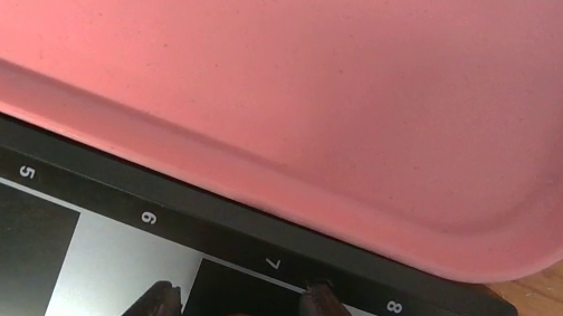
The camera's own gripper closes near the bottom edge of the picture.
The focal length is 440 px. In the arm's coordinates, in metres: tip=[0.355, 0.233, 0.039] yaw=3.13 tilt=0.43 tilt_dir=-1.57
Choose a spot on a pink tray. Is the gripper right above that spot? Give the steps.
Pink tray: pixel (273, 54)
Spot straight below the gripper: (245, 291)
Offset right in the picture: about 0.007 m
Offset up in the picture: about 0.060 m
Picture right, in the arm's axes = (cos(yaw), sin(yaw)) = (cos(3.13), sin(3.13)) = (-1.000, 0.012)
Picture up, in the arm's axes = (-sin(yaw), cos(yaw)) = (-0.012, -1.000)
Move = offset right * picture right + offset up * picture up = 0.007 * (-1.000, 0.012) + 0.060 * (-0.012, -1.000) = (-0.008, -0.060) m
Goal = tip + move = (0.355, 0.233) + (-0.008, -0.060) = (0.347, 0.173) m
Distance to move = sqrt((-0.008)^2 + (-0.060)^2) = 0.061 m
Lined up (within 0.02 m)? 0.061 >= 0.02, so no
